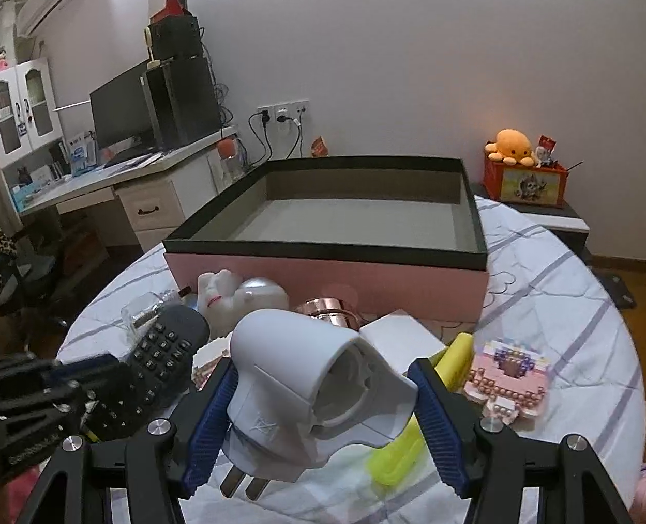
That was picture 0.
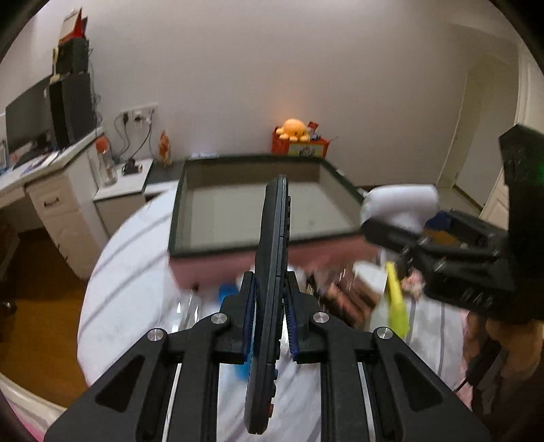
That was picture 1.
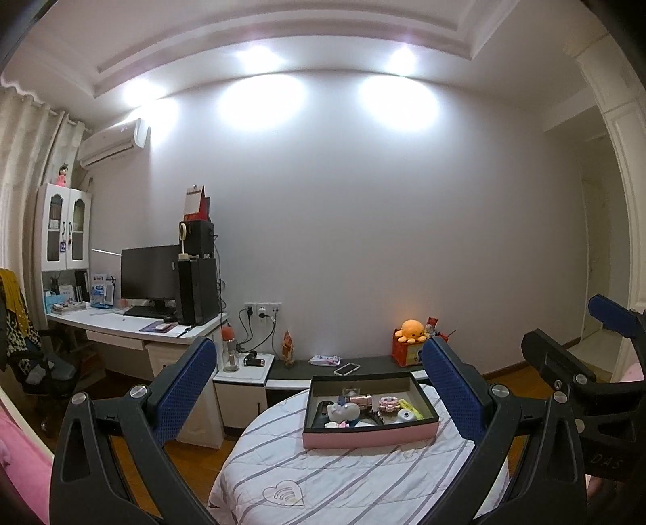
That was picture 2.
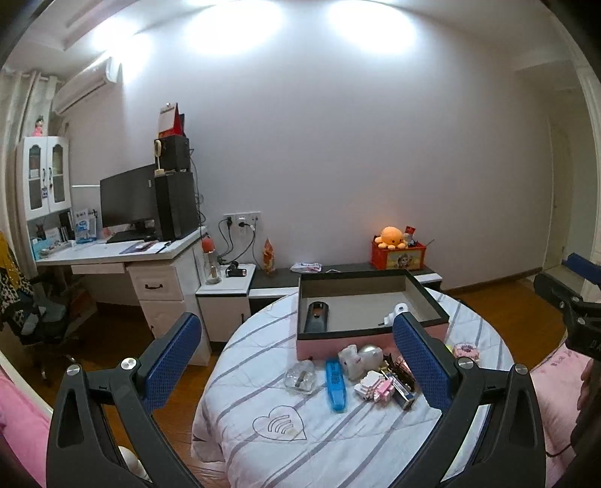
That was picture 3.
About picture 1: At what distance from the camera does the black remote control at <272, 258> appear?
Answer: Approximately 100mm.
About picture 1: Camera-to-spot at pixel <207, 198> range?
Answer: Roughly 351mm from the viewpoint.
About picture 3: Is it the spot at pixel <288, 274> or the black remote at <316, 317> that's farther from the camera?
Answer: My answer is the spot at pixel <288, 274>.
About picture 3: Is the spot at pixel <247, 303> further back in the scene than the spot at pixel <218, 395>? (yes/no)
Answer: Yes
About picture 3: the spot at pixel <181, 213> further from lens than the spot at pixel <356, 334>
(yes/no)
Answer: Yes
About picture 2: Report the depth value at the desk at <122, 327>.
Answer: About 1033mm from the camera.
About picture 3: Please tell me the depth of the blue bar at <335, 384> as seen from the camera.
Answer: The depth is 284mm.
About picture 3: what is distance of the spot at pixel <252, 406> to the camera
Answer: 260mm.
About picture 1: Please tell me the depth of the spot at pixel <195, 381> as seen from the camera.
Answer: It's about 45mm away.
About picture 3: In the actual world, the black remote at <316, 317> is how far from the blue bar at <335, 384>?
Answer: The distance is about 172mm.
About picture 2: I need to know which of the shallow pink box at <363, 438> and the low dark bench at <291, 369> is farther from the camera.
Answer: That's the low dark bench.
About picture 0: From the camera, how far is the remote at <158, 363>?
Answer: About 185mm.
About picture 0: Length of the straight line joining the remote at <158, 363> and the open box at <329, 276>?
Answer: About 135mm.
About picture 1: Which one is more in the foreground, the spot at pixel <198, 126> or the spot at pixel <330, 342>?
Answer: The closer one is the spot at pixel <330, 342>.
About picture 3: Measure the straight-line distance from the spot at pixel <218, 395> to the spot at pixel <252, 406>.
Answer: Around 56mm.
